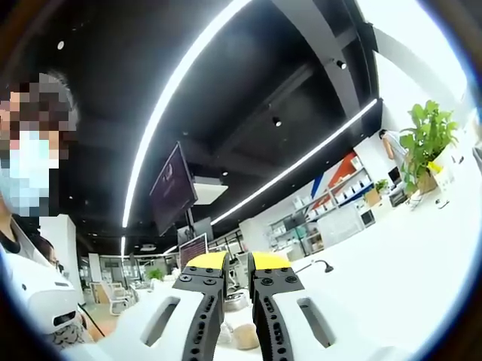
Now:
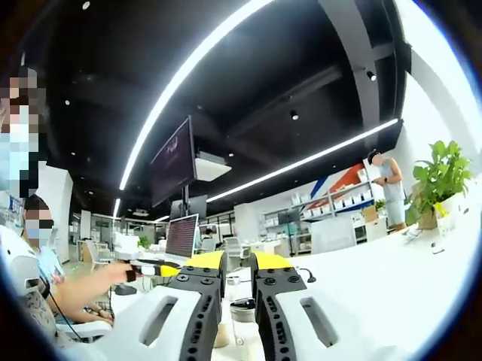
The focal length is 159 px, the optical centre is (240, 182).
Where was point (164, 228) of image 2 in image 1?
[174, 258]
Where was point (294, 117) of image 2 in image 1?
[278, 124]
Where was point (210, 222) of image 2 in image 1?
[218, 244]
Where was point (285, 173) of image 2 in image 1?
[281, 180]
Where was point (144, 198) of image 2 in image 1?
[149, 233]
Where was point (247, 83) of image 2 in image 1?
[223, 99]
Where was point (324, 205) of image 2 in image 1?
[326, 202]
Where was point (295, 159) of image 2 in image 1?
[288, 164]
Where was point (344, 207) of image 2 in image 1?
[346, 198]
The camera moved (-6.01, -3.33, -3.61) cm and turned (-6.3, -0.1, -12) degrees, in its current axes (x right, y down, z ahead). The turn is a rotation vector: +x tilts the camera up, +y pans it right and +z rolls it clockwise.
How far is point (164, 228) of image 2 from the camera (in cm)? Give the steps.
Same point in image 1: (174, 258)
Lens distortion: too large to triangulate
Depth ≈ 570.4 cm
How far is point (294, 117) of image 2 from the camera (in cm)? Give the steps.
Same point in image 1: (278, 124)
Lens distortion: too large to triangulate
Depth ≈ 256.2 cm
